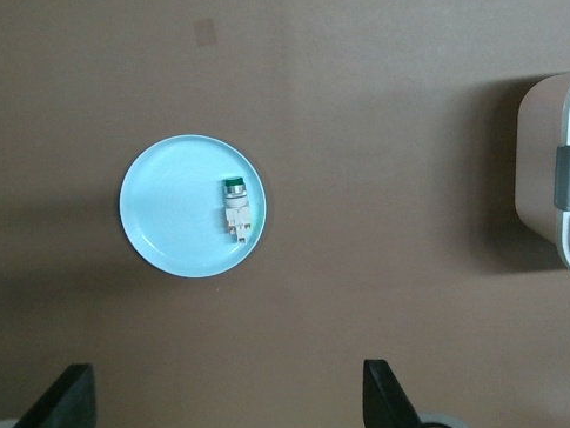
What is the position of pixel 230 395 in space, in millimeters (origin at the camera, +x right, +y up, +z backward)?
(-78, -259, -652)

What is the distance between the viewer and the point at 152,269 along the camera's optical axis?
602mm

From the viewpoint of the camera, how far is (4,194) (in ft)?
1.853

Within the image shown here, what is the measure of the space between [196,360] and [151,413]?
108 millimetres

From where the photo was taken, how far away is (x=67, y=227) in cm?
58.1

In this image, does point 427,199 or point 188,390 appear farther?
point 188,390

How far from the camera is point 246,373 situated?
646 millimetres

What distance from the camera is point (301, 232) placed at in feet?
1.980

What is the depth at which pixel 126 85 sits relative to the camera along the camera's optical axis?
545 millimetres

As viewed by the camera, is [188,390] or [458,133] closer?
[458,133]

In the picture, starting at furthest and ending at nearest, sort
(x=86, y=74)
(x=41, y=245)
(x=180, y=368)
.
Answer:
1. (x=180, y=368)
2. (x=41, y=245)
3. (x=86, y=74)

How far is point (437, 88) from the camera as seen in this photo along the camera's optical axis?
572 millimetres

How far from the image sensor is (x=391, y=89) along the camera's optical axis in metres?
0.568

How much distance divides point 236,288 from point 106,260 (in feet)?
0.583

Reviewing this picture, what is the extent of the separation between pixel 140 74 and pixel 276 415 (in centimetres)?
50.5

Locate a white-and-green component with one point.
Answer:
[237, 207]

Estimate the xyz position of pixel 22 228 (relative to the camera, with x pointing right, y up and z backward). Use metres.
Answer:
(-0.344, -0.019, -0.577)

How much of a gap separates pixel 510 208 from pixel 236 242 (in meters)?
0.363

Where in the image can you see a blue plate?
(162, 207)
